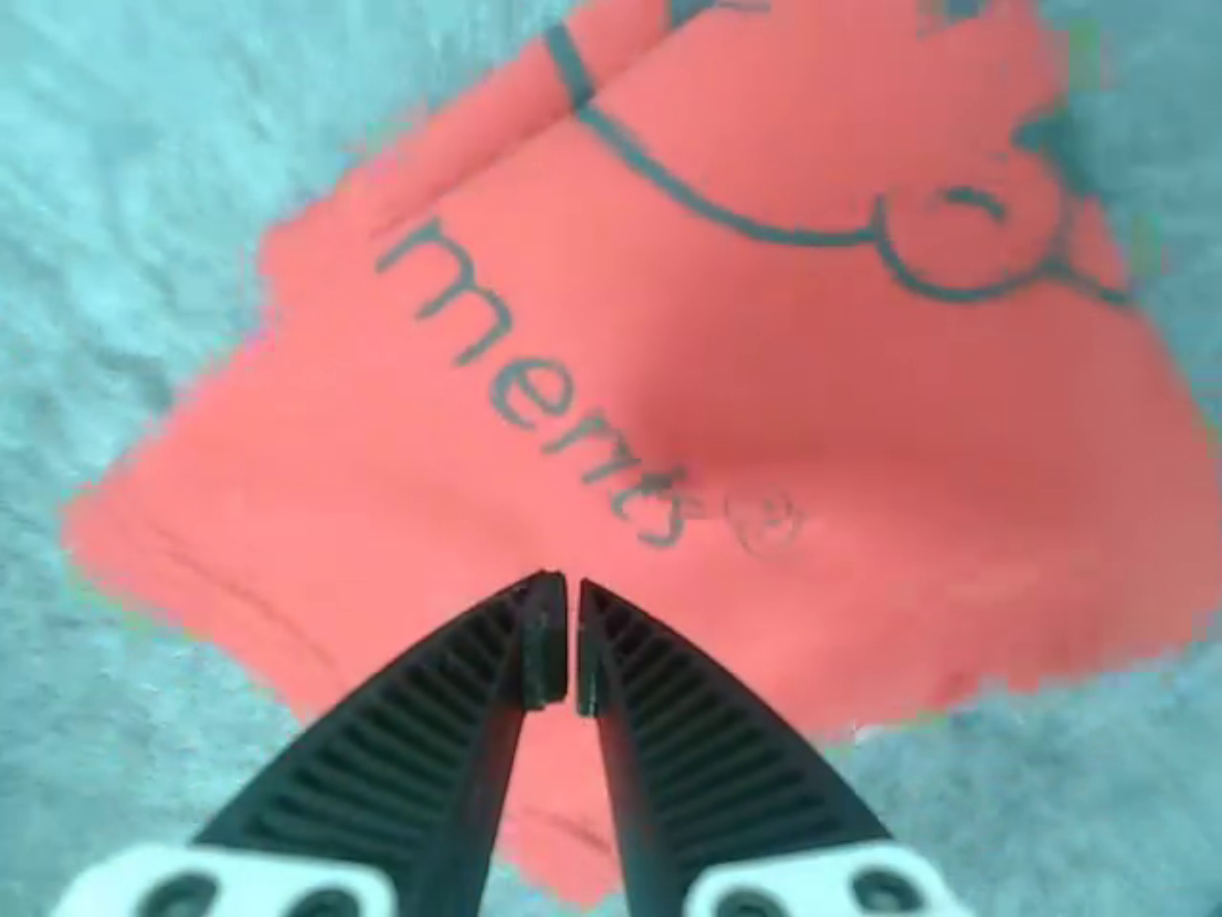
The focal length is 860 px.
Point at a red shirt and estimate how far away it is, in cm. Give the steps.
Position in the image: (764, 342)
Edges: (222, 368), (1173, 368)
Size in the image = 1173 − 222 = 951 px
Actual size ≈ 17.9 cm
Distance = focal length × actual size ÷ size in the image = 860 × 17.9 ÷ 951 = 16.2 cm
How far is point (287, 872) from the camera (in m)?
0.072
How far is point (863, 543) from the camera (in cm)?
17.6
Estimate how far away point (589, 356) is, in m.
0.161
